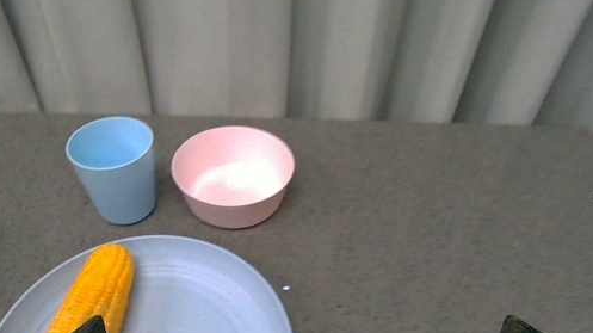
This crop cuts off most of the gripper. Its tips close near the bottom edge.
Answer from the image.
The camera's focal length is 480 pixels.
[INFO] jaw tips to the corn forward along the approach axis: 20 cm
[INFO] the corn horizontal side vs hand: left
